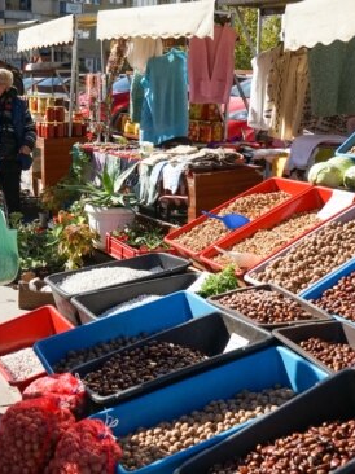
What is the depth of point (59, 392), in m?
3.15
